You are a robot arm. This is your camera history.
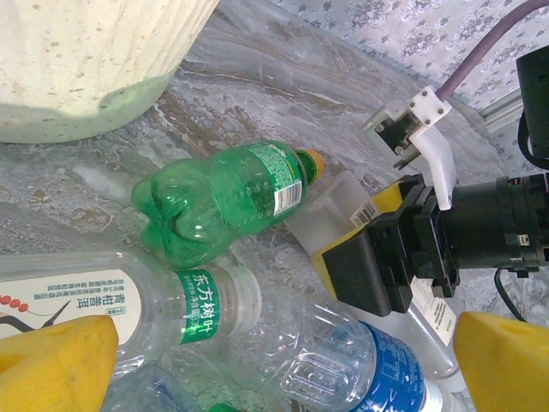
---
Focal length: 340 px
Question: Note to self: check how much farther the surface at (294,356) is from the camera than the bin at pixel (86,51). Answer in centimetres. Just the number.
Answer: 3.7

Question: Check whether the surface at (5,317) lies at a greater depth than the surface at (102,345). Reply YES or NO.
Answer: YES.

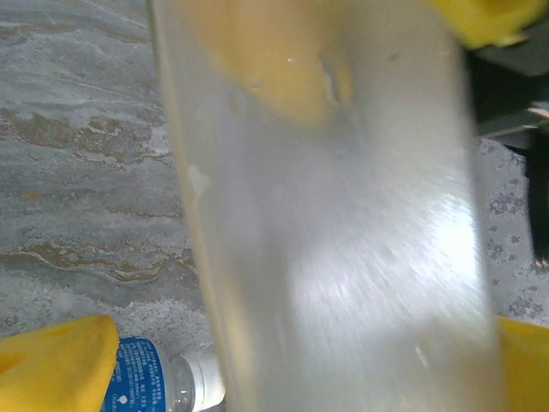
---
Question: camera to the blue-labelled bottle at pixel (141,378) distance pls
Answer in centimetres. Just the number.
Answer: 15.7

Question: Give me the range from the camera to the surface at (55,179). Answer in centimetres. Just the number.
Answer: 23.2

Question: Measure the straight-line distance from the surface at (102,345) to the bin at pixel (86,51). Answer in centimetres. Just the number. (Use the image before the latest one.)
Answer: 12.4

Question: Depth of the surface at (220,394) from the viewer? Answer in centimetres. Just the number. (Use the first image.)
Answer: 20.7

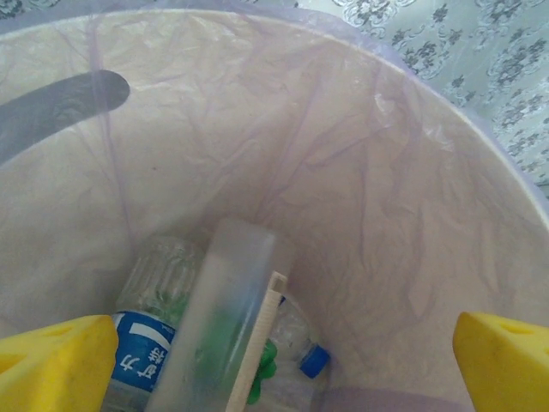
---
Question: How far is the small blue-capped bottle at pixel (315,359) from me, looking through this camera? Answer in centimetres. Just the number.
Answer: 33.8

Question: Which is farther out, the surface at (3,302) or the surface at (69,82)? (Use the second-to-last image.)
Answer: surface at (69,82)

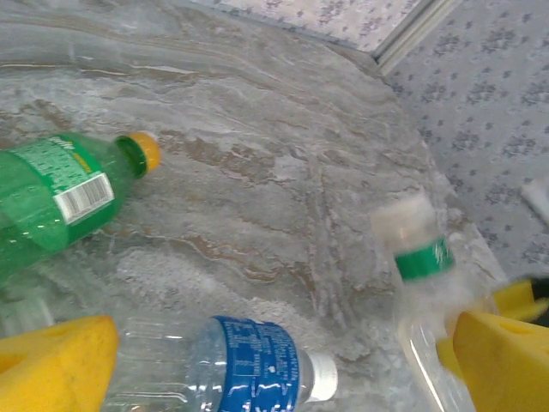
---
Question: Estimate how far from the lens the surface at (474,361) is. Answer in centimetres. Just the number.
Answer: 8.2

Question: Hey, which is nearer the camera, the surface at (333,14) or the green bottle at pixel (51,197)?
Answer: green bottle at pixel (51,197)

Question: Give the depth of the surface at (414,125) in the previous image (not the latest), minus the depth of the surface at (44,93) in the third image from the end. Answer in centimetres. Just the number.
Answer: -8.8

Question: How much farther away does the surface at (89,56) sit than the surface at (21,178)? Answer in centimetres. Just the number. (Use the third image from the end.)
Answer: 7.5

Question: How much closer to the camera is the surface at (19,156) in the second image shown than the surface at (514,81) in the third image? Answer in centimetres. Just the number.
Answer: 11.3

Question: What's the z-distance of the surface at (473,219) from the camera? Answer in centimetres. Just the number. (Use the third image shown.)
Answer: 15.5

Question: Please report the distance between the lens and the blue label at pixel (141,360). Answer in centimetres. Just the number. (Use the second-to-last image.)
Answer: 23.8

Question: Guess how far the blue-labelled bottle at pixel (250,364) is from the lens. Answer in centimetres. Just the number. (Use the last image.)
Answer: 17.5

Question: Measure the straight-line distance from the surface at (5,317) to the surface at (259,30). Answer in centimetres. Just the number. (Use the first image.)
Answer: 34.7

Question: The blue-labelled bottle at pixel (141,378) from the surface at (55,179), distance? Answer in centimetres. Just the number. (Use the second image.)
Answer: 15.4

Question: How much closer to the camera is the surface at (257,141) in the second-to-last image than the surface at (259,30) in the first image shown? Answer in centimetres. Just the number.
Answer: 12.4

